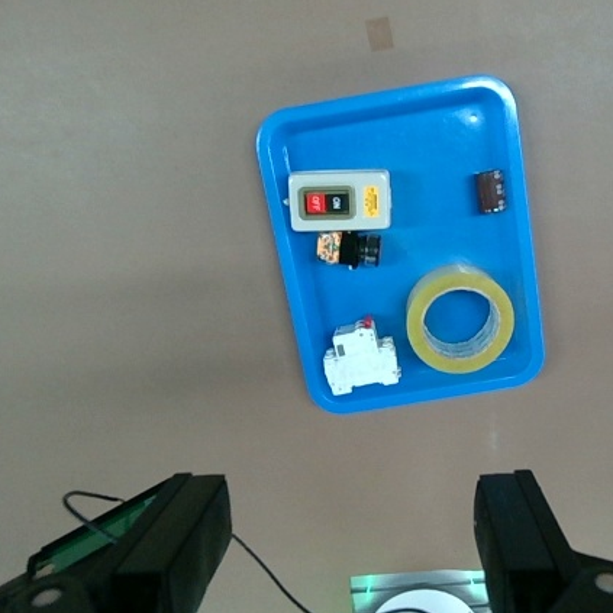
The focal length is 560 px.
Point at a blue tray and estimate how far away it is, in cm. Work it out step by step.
Pixel: (400, 123)
Endpoints: (380, 91), (433, 398)
Size in pixels = √((433 - 380)² + (398 - 91)²) = 312 px
Physical size ≈ 33.1 cm
Depth = focal length · physical size / size in pixels = 560 · 33.1 / 312 = 59.4 cm
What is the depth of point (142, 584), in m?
0.14
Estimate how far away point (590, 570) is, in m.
0.12
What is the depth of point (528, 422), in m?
0.67
